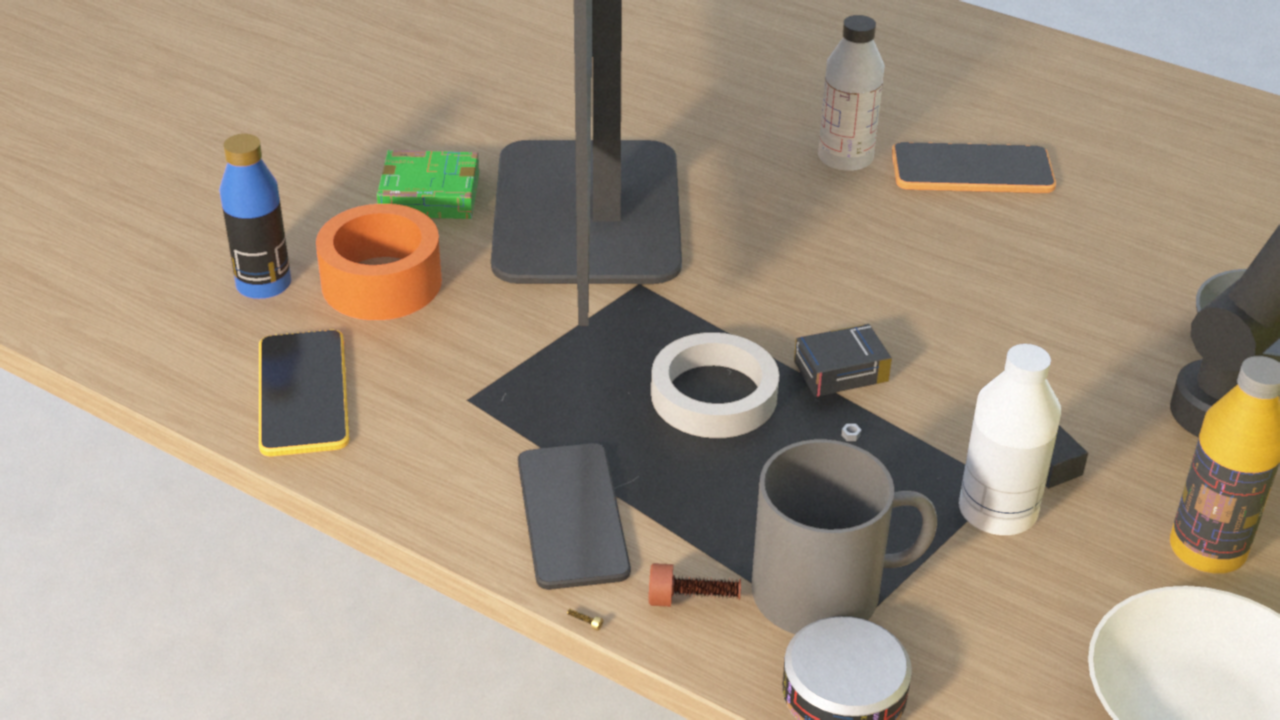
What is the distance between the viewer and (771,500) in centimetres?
125.1

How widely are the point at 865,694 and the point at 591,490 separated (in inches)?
11.24

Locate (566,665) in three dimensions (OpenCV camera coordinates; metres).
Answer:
(-0.090, 0.374, 2.155)

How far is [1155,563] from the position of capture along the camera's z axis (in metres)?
1.298

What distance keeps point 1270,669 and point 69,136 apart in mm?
1194

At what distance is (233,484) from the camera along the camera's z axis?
1.385 meters

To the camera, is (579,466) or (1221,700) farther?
(579,466)

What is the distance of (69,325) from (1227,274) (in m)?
0.991

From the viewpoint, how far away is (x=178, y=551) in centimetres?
229.3

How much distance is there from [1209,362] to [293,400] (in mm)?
722

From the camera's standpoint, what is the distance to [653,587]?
1.240 meters

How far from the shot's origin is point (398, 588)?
224.8 centimetres

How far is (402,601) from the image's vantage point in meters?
2.231

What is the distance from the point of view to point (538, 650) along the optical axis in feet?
7.127

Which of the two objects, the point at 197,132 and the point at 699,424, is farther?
the point at 197,132

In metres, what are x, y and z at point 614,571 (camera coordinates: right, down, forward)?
(-0.018, 0.153, 1.273)

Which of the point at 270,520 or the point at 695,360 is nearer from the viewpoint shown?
the point at 695,360
